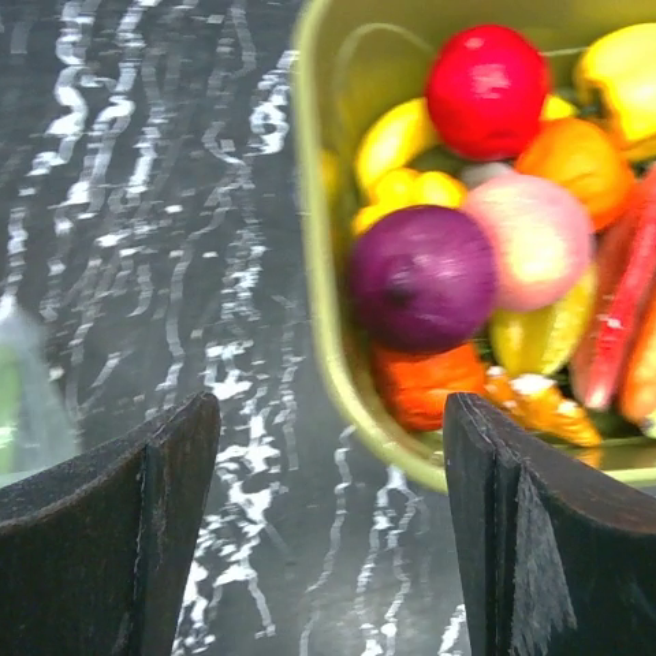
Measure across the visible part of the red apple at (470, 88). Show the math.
Actual size ≈ 6.5 cm
Endpoints: (430, 77), (542, 108)
Apparent size = √((542 - 430)² + (108 - 77)²) = 116 px
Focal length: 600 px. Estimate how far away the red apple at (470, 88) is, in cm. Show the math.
Depth = focal length × actual size / apparent size = 600 × 6.5 / 116 = 33.6 cm
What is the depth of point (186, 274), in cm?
44.7
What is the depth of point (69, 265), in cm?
45.7
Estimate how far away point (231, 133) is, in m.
0.46
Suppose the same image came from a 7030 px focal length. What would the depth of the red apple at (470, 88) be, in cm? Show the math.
Depth = focal length × actual size / apparent size = 7030 × 6.5 / 116 = 393.9 cm
